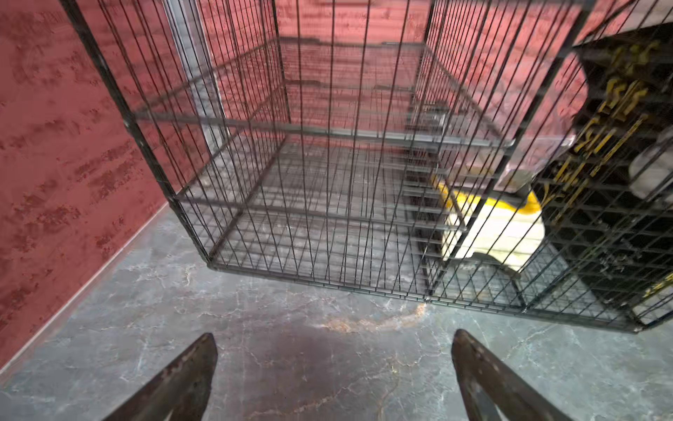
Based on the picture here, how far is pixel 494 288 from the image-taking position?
0.756ft

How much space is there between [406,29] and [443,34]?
0.168ft

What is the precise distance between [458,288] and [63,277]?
412mm

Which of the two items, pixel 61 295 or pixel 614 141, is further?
pixel 61 295

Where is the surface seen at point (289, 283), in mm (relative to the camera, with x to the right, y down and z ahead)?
(-44, 68, 231)

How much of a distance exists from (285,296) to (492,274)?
0.686 ft

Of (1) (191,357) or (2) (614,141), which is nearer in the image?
(1) (191,357)

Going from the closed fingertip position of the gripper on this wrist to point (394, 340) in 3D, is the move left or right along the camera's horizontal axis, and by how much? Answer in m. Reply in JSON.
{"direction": "right", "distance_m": 0.052}

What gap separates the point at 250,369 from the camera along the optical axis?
17.9 centimetres

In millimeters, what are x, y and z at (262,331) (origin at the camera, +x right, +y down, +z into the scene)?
(-60, 96, 199)

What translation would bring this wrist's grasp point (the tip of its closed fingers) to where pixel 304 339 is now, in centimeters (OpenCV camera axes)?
(-2.4, 5.0, 10.1)

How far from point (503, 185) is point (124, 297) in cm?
35.8

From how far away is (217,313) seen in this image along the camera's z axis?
0.208m

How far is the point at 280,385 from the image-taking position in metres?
0.172

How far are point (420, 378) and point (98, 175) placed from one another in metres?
0.391

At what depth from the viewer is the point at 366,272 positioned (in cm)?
24.0

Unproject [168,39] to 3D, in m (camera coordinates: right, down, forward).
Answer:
(-0.240, -0.231, 0.344)

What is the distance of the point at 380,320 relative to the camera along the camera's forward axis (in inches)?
8.19

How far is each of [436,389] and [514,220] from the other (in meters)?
0.142

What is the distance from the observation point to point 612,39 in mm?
176

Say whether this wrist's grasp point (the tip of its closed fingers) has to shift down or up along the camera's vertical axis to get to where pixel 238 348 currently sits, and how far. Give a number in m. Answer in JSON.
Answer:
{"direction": "down", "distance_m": 0.053}

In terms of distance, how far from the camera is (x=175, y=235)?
0.892 feet

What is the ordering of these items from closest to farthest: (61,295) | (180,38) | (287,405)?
(287,405)
(61,295)
(180,38)

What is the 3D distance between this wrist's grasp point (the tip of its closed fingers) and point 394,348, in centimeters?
12.3

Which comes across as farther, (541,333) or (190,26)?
(190,26)

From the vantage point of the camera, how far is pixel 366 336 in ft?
0.650

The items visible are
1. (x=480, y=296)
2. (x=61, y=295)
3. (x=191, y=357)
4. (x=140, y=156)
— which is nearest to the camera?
(x=191, y=357)
